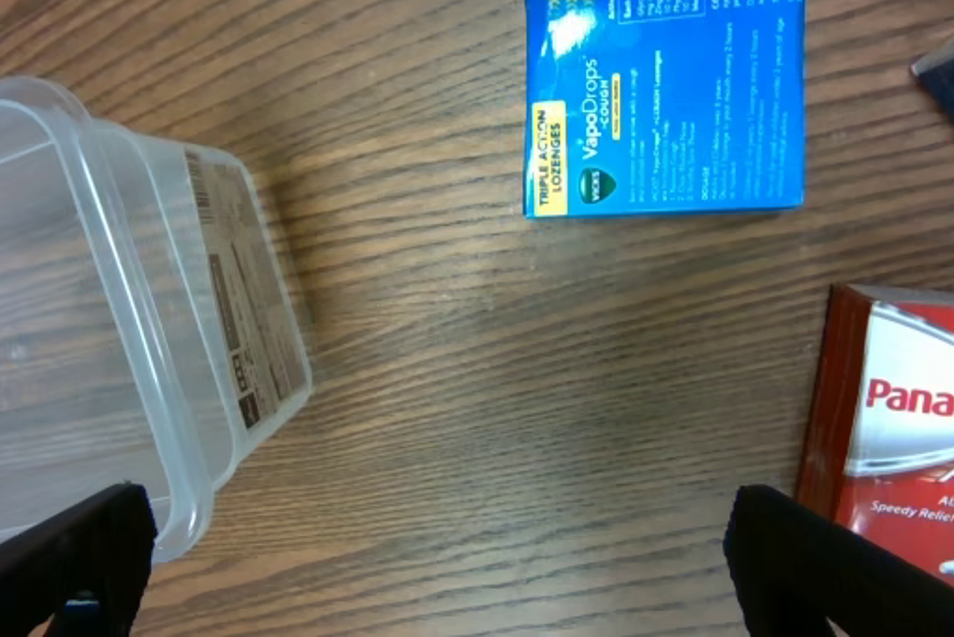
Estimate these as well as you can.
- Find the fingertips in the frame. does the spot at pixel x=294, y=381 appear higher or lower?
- higher
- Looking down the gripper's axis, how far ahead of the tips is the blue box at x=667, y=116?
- 4.4 inches
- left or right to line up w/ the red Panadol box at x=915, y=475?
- right
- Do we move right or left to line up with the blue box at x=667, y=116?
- right
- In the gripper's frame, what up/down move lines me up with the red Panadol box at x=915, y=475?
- 1.9 inches down
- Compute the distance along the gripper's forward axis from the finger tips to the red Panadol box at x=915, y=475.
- 2.7 inches
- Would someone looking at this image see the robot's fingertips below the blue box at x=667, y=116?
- yes
